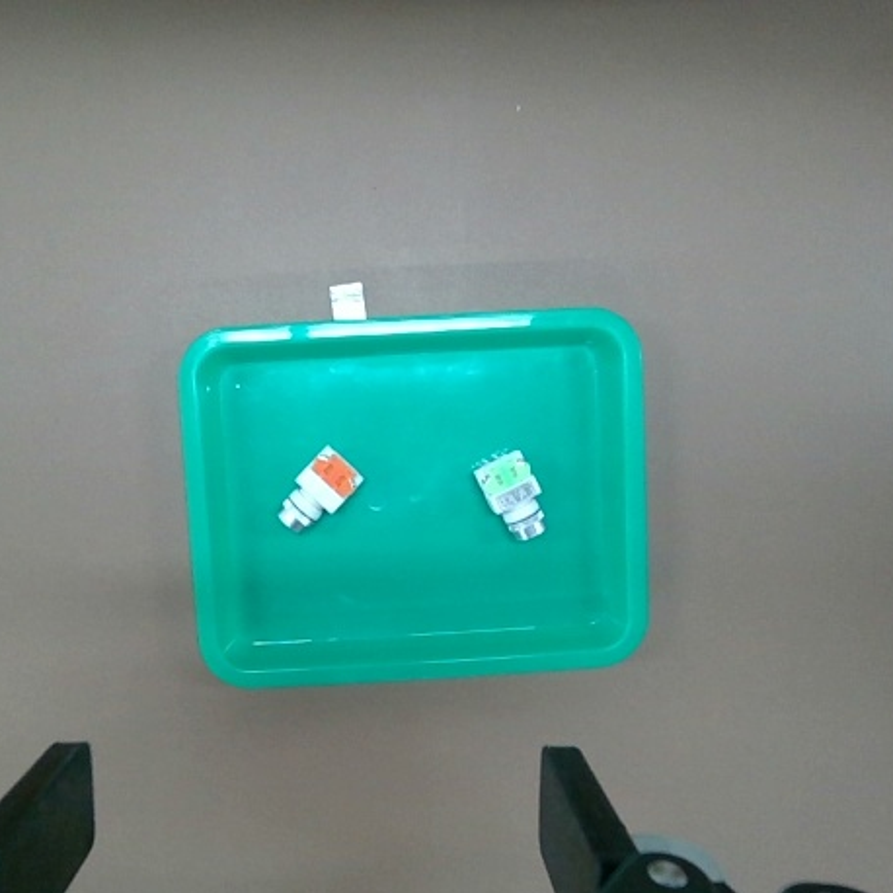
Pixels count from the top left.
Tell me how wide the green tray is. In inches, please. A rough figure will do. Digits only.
13
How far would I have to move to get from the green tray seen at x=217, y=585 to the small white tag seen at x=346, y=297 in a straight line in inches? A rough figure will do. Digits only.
9
